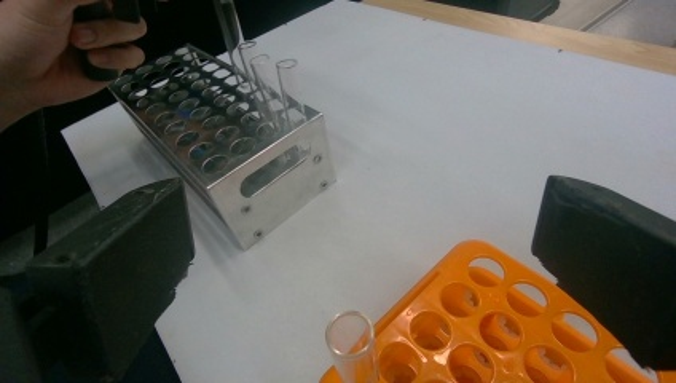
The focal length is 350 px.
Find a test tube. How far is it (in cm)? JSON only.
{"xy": [287, 66], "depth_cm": 23.7}
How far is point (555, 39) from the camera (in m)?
0.459
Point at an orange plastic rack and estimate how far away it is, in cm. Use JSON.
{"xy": [485, 324], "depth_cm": 16.5}
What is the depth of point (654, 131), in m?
0.294
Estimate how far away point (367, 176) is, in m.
0.312
